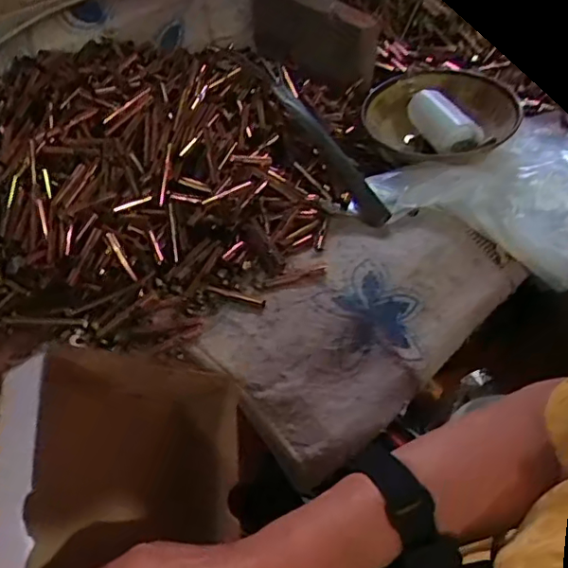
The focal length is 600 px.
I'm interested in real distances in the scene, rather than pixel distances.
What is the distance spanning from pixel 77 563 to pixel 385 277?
1.302ft

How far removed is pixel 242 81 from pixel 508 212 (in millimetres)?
363

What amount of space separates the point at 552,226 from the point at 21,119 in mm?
627

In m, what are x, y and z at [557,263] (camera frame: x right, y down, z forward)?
(0.324, -0.024, 0.716)

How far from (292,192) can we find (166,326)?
0.712 ft

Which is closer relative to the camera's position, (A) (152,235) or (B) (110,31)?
(A) (152,235)

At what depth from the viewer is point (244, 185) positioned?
65.8 cm

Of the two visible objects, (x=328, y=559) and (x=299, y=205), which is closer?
(x=328, y=559)

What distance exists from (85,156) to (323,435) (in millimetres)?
394

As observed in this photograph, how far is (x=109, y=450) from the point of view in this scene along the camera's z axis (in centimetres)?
40.3

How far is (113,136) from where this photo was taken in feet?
2.18

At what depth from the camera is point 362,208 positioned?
0.70 metres

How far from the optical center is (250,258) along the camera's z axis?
25.17 inches

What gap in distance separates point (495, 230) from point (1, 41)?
66.1cm

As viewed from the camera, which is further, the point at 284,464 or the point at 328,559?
the point at 284,464

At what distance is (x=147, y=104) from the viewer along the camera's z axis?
67.3 cm

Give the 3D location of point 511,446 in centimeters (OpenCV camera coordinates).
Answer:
(13.6, 9.7, 36.0)

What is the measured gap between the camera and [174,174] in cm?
63.2

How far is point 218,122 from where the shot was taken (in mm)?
675

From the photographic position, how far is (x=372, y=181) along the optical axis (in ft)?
2.36

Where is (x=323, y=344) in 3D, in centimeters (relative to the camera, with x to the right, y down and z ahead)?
(3.8, 5.8, 58.2)

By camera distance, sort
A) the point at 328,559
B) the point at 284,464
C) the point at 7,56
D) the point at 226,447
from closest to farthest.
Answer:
the point at 328,559, the point at 226,447, the point at 284,464, the point at 7,56

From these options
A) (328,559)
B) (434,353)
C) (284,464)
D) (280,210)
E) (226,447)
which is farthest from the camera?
(280,210)
